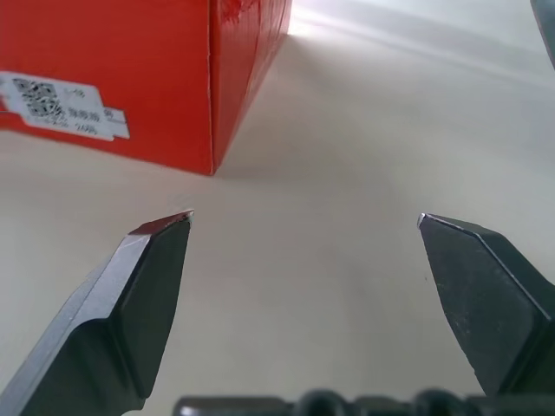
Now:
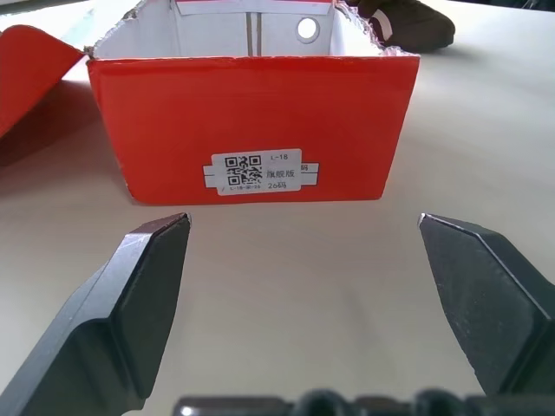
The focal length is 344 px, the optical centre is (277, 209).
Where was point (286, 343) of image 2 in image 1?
[215, 259]
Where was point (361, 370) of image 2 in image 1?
[288, 280]
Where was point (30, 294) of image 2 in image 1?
out of view
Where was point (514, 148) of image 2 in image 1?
[443, 86]
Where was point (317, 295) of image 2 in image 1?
[248, 214]
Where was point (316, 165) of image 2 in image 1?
moved
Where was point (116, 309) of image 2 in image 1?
on the gripper
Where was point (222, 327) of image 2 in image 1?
hidden
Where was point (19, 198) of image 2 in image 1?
out of view
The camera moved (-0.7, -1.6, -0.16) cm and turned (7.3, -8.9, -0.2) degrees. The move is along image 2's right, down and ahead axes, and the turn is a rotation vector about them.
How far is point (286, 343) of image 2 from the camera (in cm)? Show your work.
Same point in image 1: (215, 259)
Lens distortion: small
Without the rotation = (215, 259) rotated by (-7.3, 8.9, 0.2) degrees = (268, 304)
Disparity in y = 304 − 343 = -39 px
Pixels from centre = 304 − 209 = 95 px
Depth = (focal length × move down − pixels from centre × move ahead) / disparity = (344 × (-1.6) − 95 × (-0.16)) / (-39) = (-550.4 − (-15.2)) / (-39) = -535.2 / (-39) = 13.7 cm
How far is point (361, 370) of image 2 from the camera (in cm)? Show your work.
Same point in image 1: (288, 280)
Lens distortion: small
Without the rotation = (288, 280) rotated by (-7.3, 8.9, 0.2) degrees = (343, 329)
Disparity in y = 329 − 370 = -41 px
Pixels from centre = 329 − 209 = 120 px
Depth = (focal length × move down − pixels from centre × move ahead) / disparity = (344 × (-1.6) − 120 × (-0.16)) / (-41) = (-550.4 − (-19.2)) / (-41) = -531.2 / (-41) = 13.0 cm
